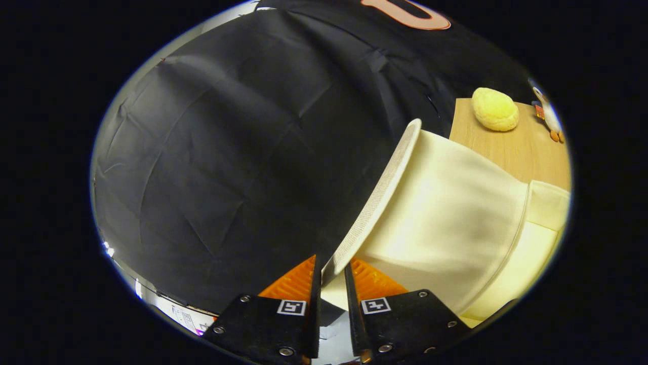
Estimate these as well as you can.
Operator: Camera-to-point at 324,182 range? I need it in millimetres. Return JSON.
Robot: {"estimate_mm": 651}
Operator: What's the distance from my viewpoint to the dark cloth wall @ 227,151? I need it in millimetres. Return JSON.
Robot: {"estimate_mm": 459}
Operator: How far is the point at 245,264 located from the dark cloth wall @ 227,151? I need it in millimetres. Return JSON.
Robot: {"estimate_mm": 485}
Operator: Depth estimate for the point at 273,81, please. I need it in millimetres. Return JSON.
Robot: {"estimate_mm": 466}
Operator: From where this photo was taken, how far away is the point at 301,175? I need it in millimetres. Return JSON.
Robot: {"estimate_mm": 604}
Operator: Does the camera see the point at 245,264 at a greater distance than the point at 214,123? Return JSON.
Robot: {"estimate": true}
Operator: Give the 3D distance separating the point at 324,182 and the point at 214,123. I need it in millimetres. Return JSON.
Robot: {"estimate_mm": 484}
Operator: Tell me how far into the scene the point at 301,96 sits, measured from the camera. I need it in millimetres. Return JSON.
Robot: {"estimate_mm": 530}
